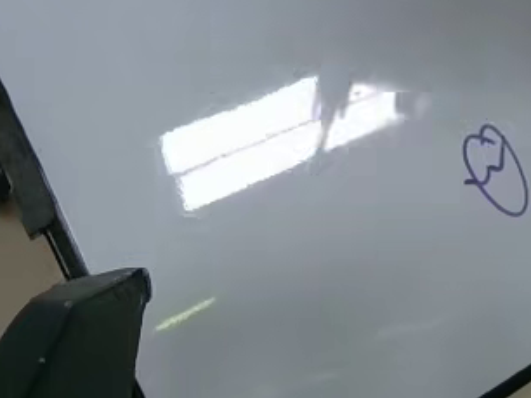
The object referred to as the squiggle is roughly 3 centimeters long.
The distance from the camera to the squiggle is 21 centimeters.
